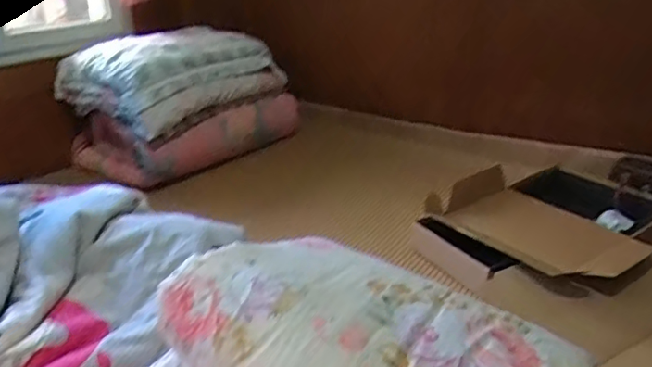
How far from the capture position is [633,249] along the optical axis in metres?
1.297

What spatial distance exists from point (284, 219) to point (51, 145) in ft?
2.865

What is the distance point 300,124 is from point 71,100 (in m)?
0.717

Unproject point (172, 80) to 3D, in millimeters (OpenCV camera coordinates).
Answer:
(-430, -290, 1548)

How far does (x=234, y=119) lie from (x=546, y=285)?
3.582 ft

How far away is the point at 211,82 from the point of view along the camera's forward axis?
1650 mm

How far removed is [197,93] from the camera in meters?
1.627

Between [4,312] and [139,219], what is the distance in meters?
0.328

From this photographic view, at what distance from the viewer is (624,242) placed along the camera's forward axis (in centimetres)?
127.2

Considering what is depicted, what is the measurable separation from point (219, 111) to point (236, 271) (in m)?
1.142

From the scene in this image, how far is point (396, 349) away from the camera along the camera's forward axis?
640 mm

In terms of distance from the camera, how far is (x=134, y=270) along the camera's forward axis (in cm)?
102.8

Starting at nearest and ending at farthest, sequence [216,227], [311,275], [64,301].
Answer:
1. [311,275]
2. [64,301]
3. [216,227]

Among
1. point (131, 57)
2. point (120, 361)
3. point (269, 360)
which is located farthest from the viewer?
point (131, 57)

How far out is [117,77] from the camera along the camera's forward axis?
5.001 ft

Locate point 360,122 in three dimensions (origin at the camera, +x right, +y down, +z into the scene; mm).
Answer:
(111, -195, 1771)

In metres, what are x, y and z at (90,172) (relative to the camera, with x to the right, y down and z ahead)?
(-0.744, -0.034, 1.741)

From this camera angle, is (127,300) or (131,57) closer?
(127,300)

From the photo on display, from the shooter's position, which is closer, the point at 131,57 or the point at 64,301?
the point at 64,301

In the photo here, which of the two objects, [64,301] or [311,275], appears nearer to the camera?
[311,275]

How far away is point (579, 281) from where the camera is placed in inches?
44.73

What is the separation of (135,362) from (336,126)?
3.639ft

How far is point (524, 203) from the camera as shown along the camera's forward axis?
4.539 feet
